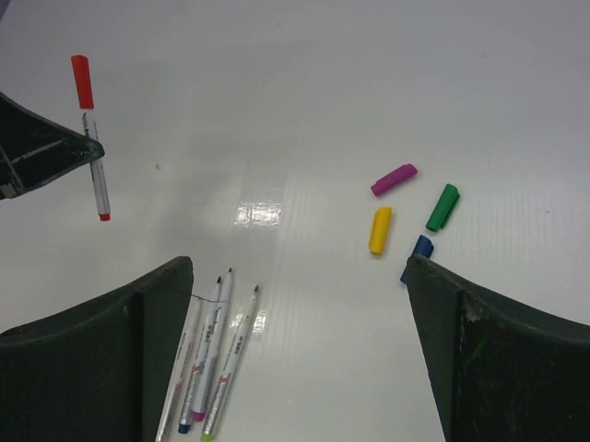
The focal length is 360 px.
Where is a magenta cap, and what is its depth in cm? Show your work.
Pixel: (404, 172)
Endpoints: (372, 192), (414, 166)
Size in pixels = sqrt((414 - 372)^2 + (192 - 166)^2) = 49 px
Physical size ≈ 4.2 cm
Distance from the camera = focal length * physical size / size in pixels = 360 * 4.2 / 49 = 30.9 cm
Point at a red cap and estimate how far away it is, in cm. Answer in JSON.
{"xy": [80, 64], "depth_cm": 28.8}
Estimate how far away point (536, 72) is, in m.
0.323
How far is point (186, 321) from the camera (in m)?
0.339
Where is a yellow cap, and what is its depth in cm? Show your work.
Pixel: (382, 220)
Endpoints: (375, 254), (384, 207)
Size in pixels = sqrt((384 - 375)^2 + (254 - 207)^2) = 48 px
Physical size ≈ 4.2 cm
Distance from the camera = focal length * physical size / size in pixels = 360 * 4.2 / 48 = 31.5 cm
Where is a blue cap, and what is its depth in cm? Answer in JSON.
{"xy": [425, 248], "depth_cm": 29.3}
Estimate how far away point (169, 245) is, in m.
0.374
